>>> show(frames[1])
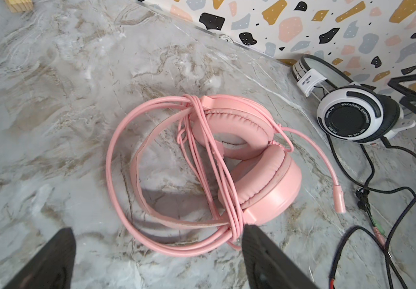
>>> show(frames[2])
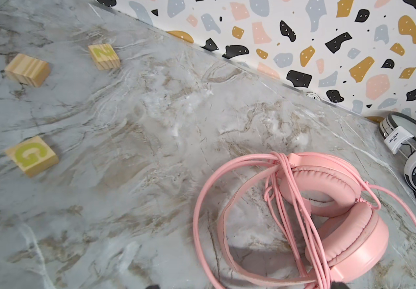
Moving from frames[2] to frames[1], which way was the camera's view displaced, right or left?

right

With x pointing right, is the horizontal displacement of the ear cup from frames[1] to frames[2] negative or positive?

positive

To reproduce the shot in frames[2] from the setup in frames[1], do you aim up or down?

up

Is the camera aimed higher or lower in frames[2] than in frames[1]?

higher

